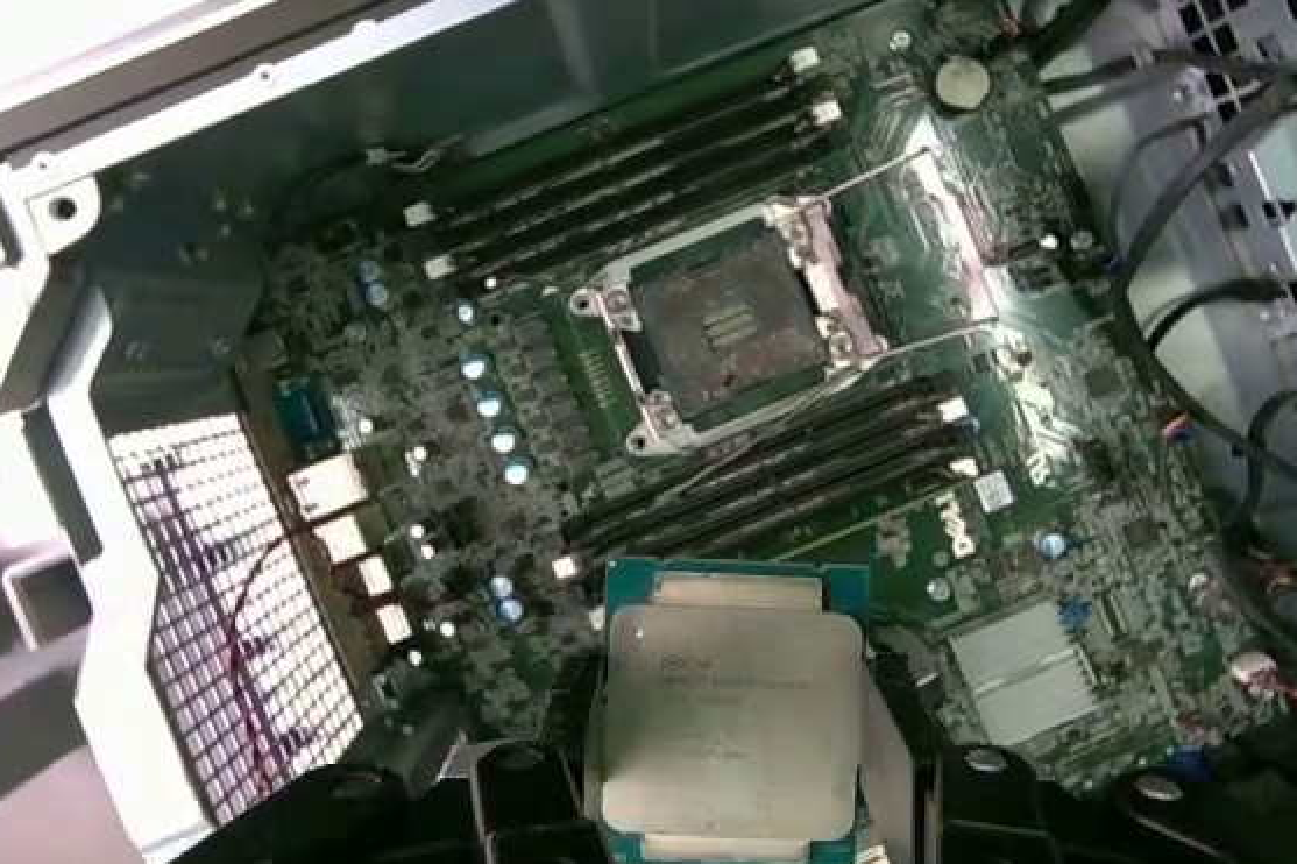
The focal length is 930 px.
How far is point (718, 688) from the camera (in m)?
0.153
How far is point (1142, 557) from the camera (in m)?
0.344
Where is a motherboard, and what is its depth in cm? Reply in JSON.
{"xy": [771, 310], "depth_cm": 34.0}
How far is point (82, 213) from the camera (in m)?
0.192
